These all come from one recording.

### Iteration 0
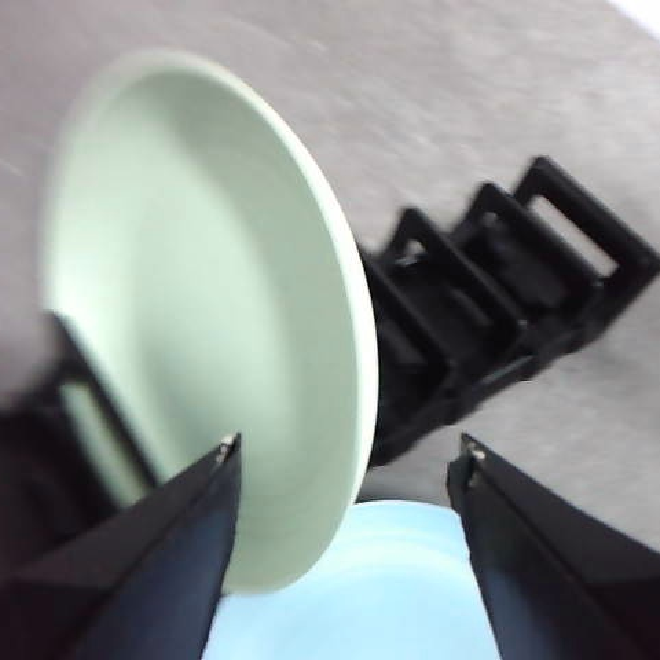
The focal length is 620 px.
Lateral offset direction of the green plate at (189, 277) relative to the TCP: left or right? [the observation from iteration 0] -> left

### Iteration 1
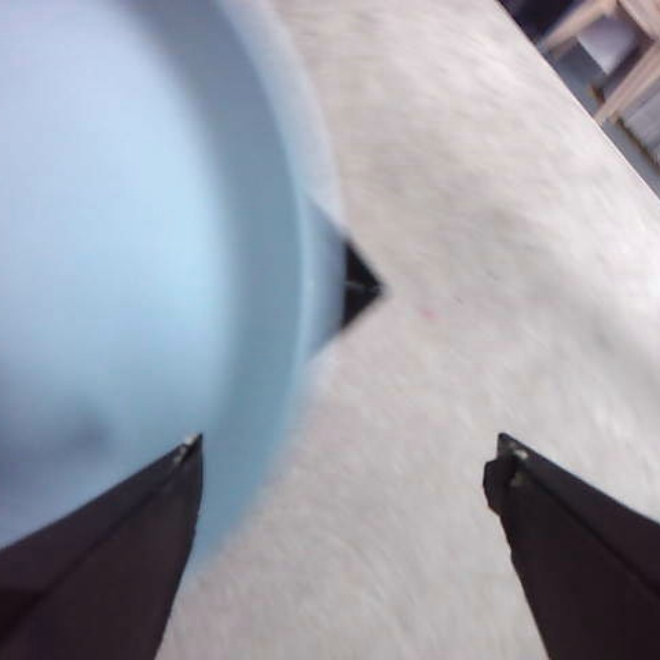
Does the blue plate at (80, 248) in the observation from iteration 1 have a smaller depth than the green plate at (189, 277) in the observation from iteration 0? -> yep
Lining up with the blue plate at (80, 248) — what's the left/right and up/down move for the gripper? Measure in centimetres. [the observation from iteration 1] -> 8.7 centimeters left and 2.6 centimeters up
